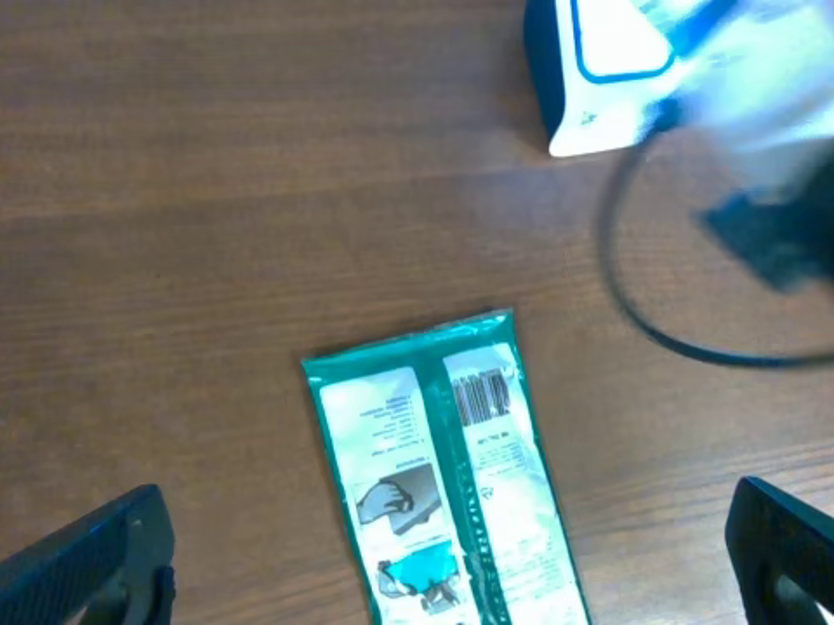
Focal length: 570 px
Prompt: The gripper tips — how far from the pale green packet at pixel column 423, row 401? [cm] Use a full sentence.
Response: Distance from the claw tips to the pale green packet at pixel column 423, row 401 is estimated at 26.8 centimetres.

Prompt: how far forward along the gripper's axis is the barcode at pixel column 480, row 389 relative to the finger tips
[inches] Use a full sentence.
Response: Moving straight along its axis, the tool tip reaches the level of the barcode at pixel column 480, row 389 after 9.5 inches.

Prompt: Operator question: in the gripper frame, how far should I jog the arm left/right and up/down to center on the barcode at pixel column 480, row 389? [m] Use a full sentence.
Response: Aligning the claw with the barcode at pixel column 480, row 389 in the gripper frame takes 0.017 metres right and 0.136 metres down.

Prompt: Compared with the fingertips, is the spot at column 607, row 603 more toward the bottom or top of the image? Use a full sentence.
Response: The spot at column 607, row 603 is nearer the bottom of the image than the fingertips.

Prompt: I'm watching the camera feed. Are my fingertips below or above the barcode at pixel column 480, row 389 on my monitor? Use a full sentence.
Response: The fingertips appear below the barcode at pixel column 480, row 389 in the photo.

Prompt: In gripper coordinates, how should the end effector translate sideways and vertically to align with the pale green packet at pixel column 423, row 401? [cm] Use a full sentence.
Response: The alignment correction needed for the pale green packet at pixel column 423, row 401 in gripper coordinates is 2.0 centimetres left and 13.8 centimetres down.

